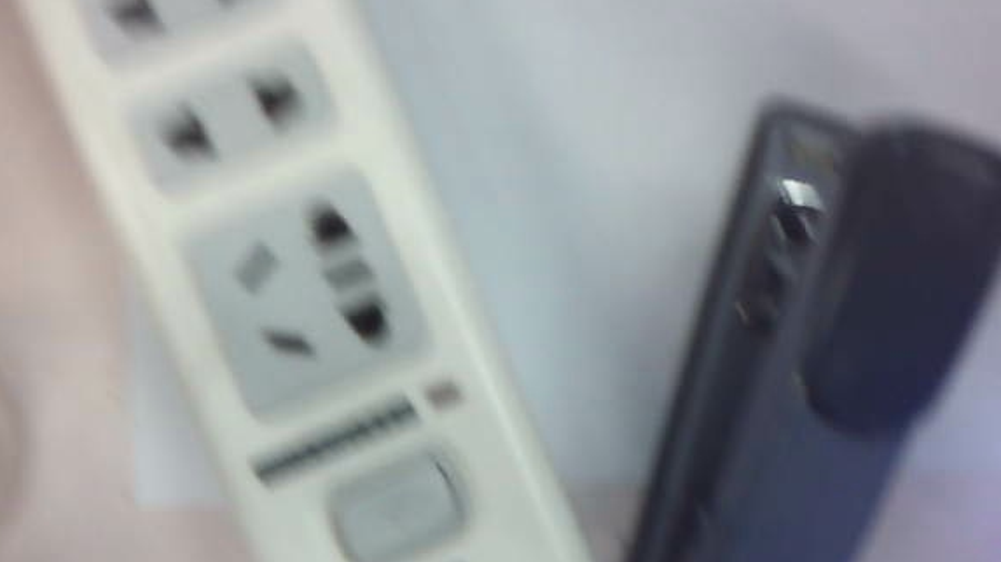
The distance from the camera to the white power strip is 13.8 cm.
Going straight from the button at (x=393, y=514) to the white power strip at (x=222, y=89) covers 7.9 cm.
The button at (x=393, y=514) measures 2.1 cm across.
